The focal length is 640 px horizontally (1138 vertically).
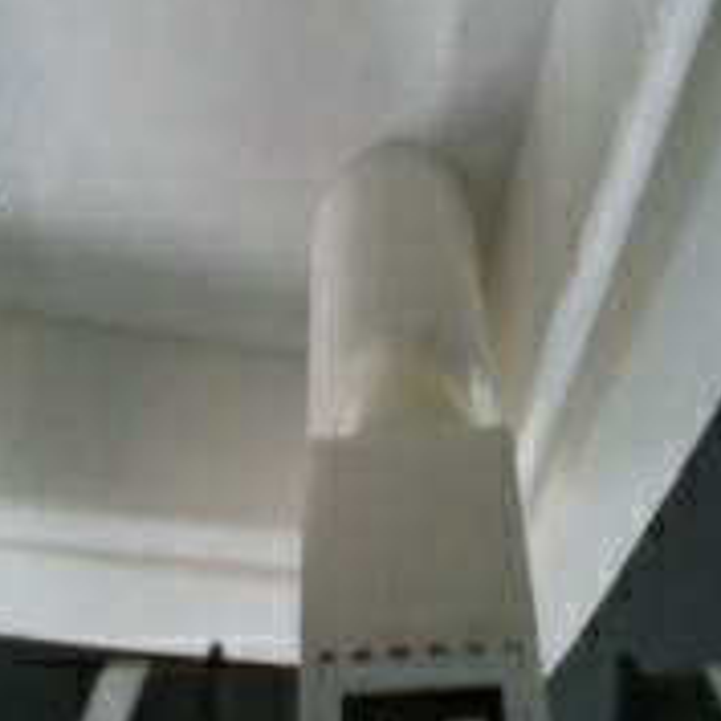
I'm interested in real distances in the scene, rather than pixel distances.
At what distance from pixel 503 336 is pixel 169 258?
0.065 metres

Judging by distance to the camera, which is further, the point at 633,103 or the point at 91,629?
the point at 91,629

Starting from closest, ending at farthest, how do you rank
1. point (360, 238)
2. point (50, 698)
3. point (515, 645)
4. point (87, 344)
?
point (515, 645)
point (360, 238)
point (87, 344)
point (50, 698)

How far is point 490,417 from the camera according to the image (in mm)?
103

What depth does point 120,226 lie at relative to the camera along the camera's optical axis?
4.84 inches

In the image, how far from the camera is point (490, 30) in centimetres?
10.7

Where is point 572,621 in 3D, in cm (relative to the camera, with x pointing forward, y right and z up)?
(14.5, 4.8, -3.3)

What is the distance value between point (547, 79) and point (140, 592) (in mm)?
95

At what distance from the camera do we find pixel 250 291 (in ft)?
0.430

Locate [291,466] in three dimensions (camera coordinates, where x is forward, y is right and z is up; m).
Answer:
(0.128, -0.014, -0.012)

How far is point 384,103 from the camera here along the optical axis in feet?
0.371

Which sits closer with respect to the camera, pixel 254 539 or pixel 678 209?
pixel 678 209

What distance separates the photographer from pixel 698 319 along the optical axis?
0.101m

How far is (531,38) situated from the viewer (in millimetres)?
108

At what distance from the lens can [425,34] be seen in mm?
108

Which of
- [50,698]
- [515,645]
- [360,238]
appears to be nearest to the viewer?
[515,645]

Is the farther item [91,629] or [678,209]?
[91,629]

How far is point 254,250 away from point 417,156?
0.034 metres

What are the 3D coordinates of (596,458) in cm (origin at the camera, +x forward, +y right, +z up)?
(11.8, 4.4, -1.0)

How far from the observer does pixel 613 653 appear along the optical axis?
8.48 inches

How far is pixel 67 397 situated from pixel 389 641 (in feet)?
0.246
